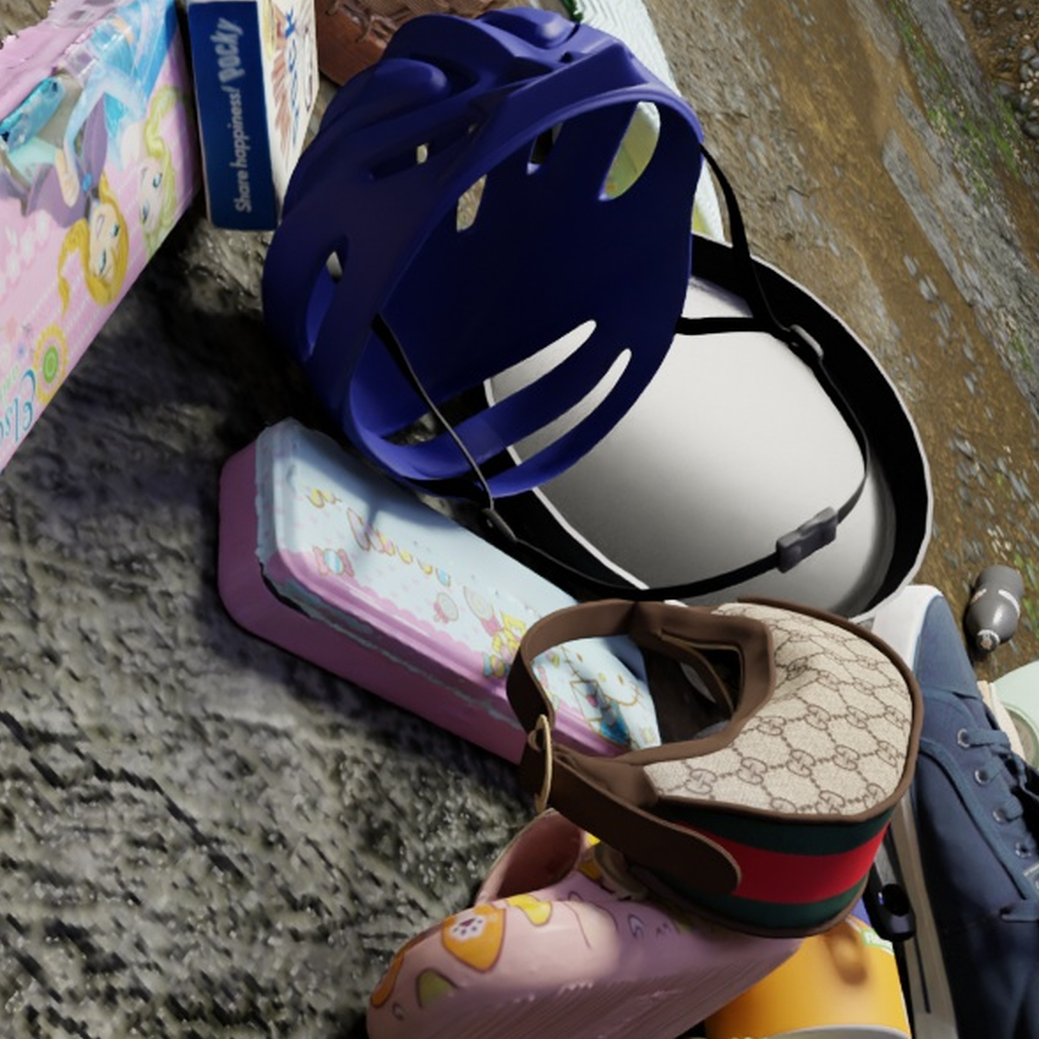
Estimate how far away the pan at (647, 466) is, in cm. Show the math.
Edges: (804, 286), (583, 593)
Actual size: about 16.3 cm
Size in the image = sqrt((804 - 583)^2 + (593 - 286)^2) = 378 px
Focal length: about 1620 px
Depth = focal length * actual size / size in the image = 1620 * 16.3 / 378 = 69.9 cm
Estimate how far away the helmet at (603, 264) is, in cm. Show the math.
Edges: (330, 104), (853, 427)
Actual size: about 20.8 cm
Size in the image = sqrt((853 - 330)^2 + (427 - 104)^2) = 615 px
Depth = focal length * actual size / size in the image = 1620 * 20.8 / 615 = 54.8 cm
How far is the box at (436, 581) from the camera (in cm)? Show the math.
Edges: (224, 464), (656, 745)
Actual size: about 19.0 cm
Size in the image = sqrt((656 - 224)^2 + (745 - 464)^2) = 515 px
Depth = focal length * actual size / size in the image = 1620 * 19.0 / 515 = 59.8 cm
